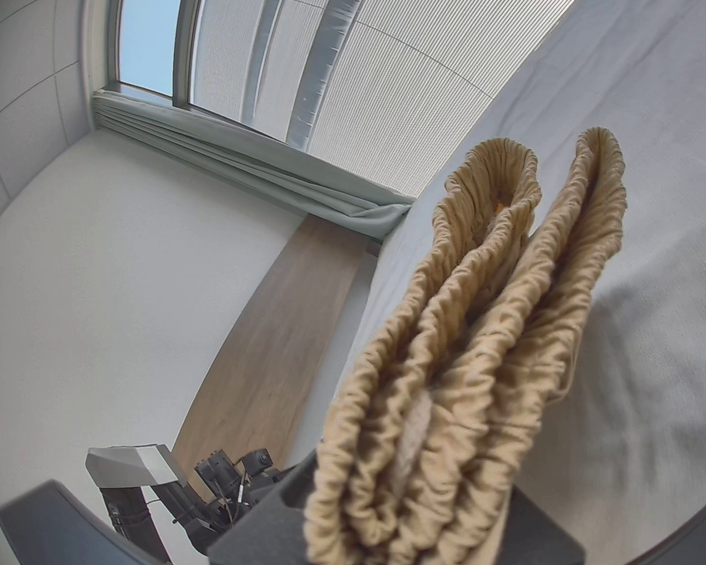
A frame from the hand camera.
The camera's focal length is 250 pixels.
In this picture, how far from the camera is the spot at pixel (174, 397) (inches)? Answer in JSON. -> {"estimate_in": 31.9}
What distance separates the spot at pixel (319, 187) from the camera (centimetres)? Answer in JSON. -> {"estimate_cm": 126.4}
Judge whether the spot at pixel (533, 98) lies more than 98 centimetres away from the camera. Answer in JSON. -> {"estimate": false}
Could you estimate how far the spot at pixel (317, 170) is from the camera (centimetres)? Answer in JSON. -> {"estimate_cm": 121.4}
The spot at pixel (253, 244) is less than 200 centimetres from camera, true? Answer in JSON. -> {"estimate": true}
